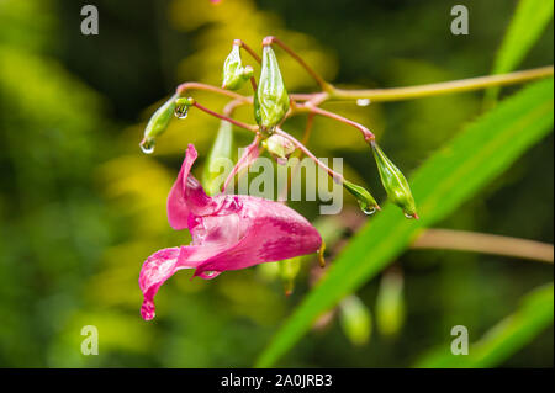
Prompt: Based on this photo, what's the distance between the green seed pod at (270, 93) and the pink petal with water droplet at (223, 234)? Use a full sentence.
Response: The 3D distance between the green seed pod at (270, 93) and the pink petal with water droplet at (223, 234) comes to 29 mm.

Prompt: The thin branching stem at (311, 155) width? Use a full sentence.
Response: For the thin branching stem at (311, 155), the width is 1 mm.

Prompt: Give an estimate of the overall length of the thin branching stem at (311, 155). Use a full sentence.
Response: The length of the thin branching stem at (311, 155) is about 17 mm.

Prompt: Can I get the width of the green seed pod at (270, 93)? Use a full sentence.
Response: For the green seed pod at (270, 93), the width is 6 mm.

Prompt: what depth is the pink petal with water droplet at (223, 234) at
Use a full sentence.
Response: The camera sees the pink petal with water droplet at (223, 234) at a depth of 188 mm.

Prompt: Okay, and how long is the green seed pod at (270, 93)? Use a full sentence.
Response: Physically, the green seed pod at (270, 93) is about 17 mm in length.

